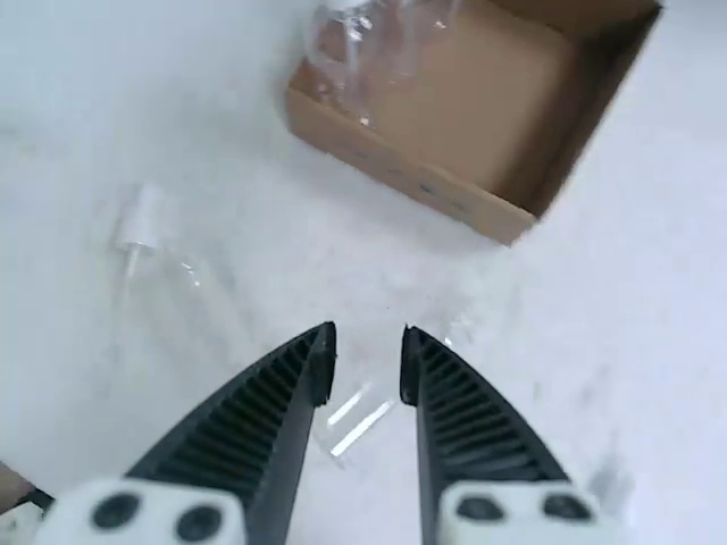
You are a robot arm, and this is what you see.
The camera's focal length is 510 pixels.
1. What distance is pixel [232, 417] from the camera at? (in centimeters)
Pixel [232, 417] sits about 9.8 centimeters away.
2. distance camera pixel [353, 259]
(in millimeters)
Depth: 305 millimeters.
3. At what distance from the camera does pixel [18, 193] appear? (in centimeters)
The camera is 30.8 centimeters from pixel [18, 193].
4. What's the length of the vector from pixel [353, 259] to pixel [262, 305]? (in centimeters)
Straight line: 6.0 centimeters.
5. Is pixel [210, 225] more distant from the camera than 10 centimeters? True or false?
true
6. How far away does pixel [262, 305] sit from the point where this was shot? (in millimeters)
Looks like 298 millimeters.
